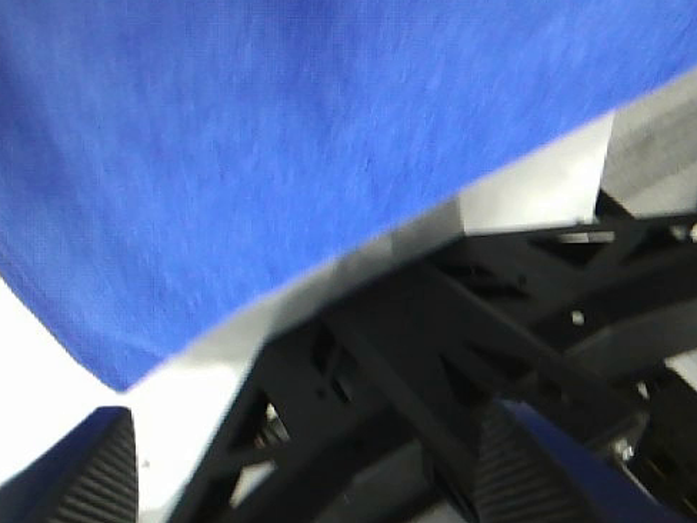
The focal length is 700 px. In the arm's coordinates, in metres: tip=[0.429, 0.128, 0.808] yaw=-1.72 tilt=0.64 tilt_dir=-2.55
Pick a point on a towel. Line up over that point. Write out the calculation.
Towel: pixel (280, 116)
Where the gripper would land: (167, 197)
Offset right in the image ≈ 0.029 m
Offset up in the image ≈ 0.014 m
Image right, in the arm's axes = (cos(yaw), sin(yaw)) = (cos(-1.72), sin(-1.72)) = (-0.149, -0.989)
Image up, in the arm's axes = (-sin(yaw), cos(yaw)) = (0.989, -0.149)
Move = offset right × image right + offset up × image up = 0.029 × (-0.149, -0.989) + 0.014 × (0.989, -0.149) = (0.010, -0.031) m
New position = tip + move = (0.429, 0.128) + (0.010, -0.031) = (0.439, 0.097) m
Length of the move = √(0.010² + (-0.031)²) = 0.033 m
Lined up already (within 0.02 m)? 0.033 ≥ 0.02, so no
